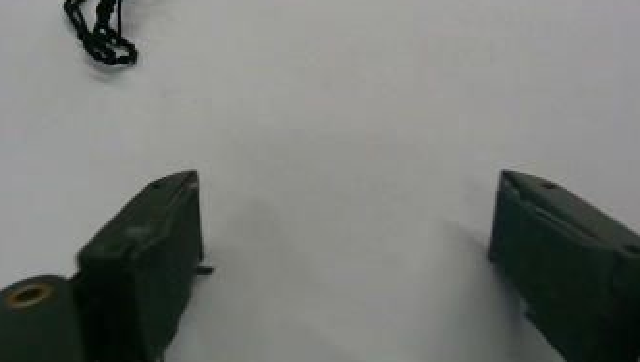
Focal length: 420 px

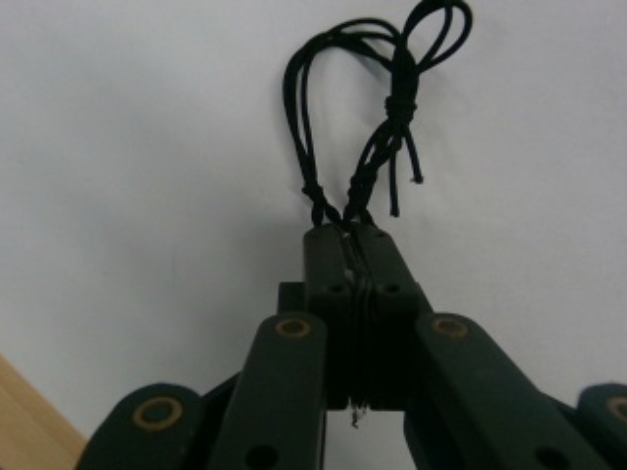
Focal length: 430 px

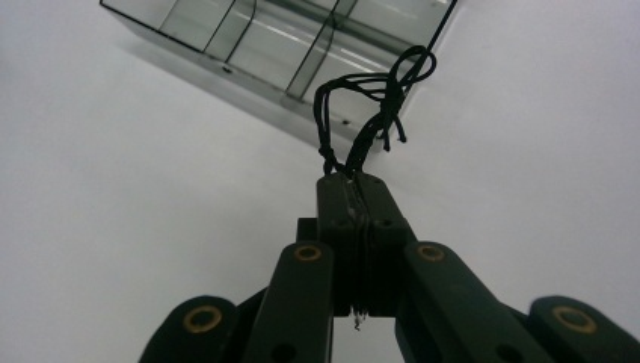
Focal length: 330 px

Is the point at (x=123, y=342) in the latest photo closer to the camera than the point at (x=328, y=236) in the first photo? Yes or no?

no

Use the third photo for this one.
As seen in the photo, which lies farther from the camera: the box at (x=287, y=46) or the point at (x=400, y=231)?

the box at (x=287, y=46)

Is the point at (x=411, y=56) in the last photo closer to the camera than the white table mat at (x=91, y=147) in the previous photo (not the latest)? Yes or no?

no

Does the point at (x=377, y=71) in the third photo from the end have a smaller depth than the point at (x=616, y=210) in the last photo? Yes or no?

yes

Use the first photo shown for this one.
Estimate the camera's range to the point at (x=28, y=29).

around 16.6 centimetres

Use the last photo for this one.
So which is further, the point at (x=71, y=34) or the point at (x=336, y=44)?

the point at (x=71, y=34)

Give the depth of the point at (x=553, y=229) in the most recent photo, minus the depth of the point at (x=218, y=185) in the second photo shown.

6.0 centimetres

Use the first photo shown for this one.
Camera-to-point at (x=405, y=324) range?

around 9.8 centimetres

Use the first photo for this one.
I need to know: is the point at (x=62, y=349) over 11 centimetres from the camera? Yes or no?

no

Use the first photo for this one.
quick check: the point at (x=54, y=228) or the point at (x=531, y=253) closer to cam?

the point at (x=531, y=253)

